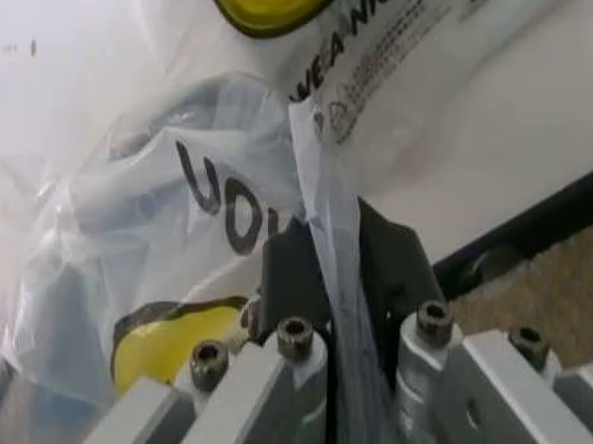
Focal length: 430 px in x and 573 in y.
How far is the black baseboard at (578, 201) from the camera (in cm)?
43.0
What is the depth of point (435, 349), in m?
0.088
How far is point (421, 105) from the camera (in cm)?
37.4
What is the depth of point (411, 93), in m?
0.366
